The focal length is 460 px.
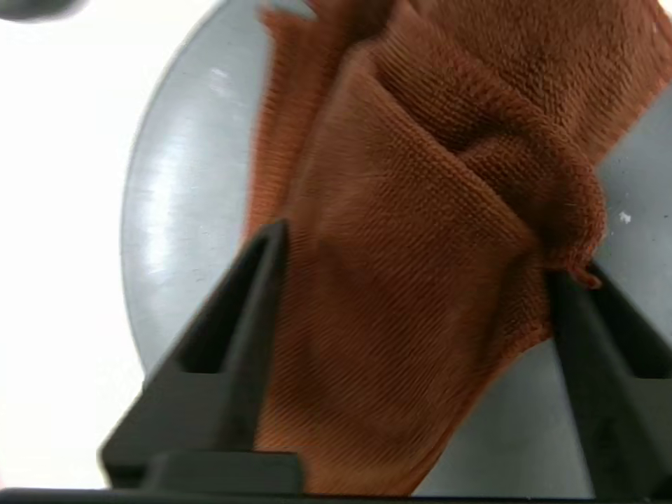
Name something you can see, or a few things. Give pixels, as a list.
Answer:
- towel (421, 175)

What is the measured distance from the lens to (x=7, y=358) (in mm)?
279

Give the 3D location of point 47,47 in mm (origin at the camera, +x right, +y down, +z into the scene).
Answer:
(-156, -111, 258)

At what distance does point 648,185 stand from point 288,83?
123 millimetres

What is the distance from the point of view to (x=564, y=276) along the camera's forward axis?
0.11m

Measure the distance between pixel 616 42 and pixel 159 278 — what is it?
20.5cm

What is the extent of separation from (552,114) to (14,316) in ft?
0.99

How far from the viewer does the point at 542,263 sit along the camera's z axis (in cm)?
11.1

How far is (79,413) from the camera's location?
256 millimetres

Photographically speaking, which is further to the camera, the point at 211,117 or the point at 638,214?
the point at 211,117

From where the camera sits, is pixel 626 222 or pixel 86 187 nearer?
pixel 626 222

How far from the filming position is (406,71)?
10.6cm

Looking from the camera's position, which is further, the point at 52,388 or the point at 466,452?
the point at 52,388

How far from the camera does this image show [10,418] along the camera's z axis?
279 millimetres

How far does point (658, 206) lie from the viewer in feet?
0.44

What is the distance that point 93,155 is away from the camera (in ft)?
0.81

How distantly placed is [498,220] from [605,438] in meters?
0.05

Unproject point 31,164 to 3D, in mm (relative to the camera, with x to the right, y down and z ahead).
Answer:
(-169, -49, 266)
